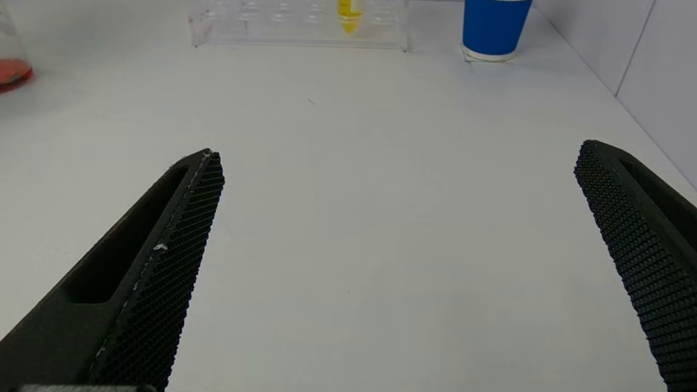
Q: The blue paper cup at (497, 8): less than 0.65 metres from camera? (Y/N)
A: Y
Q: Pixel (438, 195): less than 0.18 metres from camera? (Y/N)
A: N
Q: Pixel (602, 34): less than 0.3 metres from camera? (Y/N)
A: N
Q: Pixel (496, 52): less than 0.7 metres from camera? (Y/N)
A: Y
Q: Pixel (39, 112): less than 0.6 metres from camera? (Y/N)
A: Y
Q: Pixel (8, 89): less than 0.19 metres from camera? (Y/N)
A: N
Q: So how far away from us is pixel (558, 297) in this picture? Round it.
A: 0.26 metres
